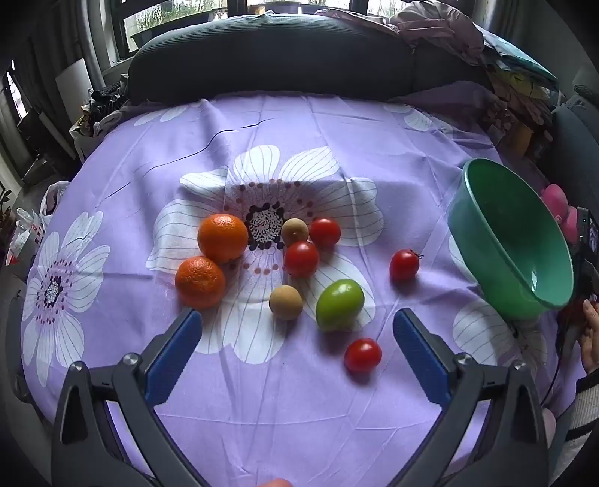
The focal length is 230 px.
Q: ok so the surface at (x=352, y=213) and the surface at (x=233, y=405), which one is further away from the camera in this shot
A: I'd go with the surface at (x=352, y=213).
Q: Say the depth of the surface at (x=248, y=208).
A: The camera is 8.8 inches from the surface at (x=248, y=208).
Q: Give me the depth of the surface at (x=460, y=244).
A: Approximately 7.3 inches.
